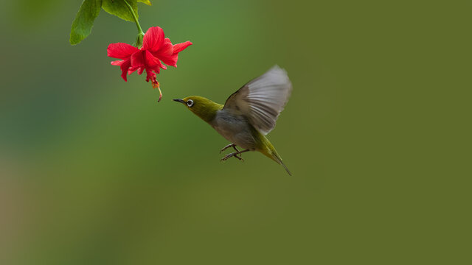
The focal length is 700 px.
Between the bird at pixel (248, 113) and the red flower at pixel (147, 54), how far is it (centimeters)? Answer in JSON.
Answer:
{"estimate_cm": 9.7}
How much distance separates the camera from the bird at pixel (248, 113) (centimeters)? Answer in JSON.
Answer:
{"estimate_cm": 58.0}
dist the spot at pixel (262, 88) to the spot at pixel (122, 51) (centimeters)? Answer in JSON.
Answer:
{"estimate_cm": 11.0}
